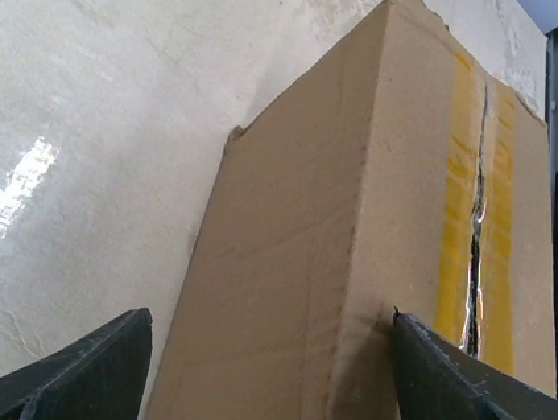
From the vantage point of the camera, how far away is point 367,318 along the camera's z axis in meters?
0.143

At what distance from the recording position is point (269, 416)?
0.147m

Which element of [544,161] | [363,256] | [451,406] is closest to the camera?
[451,406]

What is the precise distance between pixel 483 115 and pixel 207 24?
19.0 centimetres

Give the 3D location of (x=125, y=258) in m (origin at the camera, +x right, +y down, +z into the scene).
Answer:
(-0.074, 0.024, 0.251)

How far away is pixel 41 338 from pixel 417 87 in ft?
0.605

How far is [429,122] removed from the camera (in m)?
0.190

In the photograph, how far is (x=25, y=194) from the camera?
9.19 inches

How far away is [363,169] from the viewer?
0.162 meters

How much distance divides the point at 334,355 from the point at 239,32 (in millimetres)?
264

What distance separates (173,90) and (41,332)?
15.0 centimetres

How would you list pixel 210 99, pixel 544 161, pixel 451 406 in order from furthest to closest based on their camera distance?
pixel 210 99
pixel 544 161
pixel 451 406

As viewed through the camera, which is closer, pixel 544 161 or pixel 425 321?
pixel 425 321

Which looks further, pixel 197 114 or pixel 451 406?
pixel 197 114

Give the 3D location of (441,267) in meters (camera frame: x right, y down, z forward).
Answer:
(0.054, 0.019, 0.168)

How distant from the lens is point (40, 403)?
0.273ft

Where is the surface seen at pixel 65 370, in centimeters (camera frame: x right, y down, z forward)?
(-4.1, 3.0, 9.7)

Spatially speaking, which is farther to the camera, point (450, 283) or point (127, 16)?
point (127, 16)

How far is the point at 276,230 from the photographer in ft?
0.647

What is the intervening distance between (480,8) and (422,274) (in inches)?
20.70

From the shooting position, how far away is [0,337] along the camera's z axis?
0.688 ft

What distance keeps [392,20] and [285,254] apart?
98 millimetres

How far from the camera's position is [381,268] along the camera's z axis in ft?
0.499
